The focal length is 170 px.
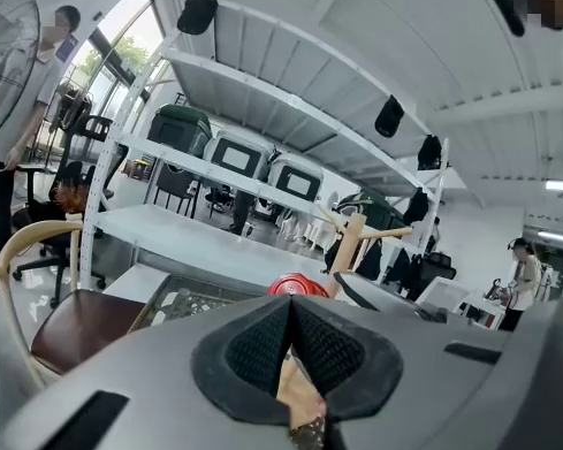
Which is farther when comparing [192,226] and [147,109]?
[147,109]

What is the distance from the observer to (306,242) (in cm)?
413.6

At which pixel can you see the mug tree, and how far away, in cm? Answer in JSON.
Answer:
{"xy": [355, 237], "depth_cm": 21.8}

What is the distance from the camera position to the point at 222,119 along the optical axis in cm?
109.0

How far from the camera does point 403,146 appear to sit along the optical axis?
1221 mm

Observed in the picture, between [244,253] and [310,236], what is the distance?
326.3cm

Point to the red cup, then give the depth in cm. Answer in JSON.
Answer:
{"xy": [298, 285], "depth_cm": 16.8}

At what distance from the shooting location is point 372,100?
888 millimetres

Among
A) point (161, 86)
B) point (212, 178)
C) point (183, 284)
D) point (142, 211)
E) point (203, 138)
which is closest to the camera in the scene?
point (183, 284)

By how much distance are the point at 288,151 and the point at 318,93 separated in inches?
19.49

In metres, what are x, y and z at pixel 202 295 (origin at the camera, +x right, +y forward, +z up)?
(-0.234, 0.475, -0.209)

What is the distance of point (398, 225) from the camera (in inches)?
46.96

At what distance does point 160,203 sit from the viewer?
88.96 inches

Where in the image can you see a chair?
(75,328)

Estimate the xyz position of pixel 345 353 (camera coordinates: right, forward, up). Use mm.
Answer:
(28, 66, -58)

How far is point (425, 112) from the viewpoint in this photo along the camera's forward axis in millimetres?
1450

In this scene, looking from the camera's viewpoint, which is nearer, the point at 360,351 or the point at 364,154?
the point at 360,351

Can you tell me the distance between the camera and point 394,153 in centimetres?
141.7

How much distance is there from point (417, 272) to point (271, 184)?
1.193 m

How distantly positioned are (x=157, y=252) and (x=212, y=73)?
797 mm
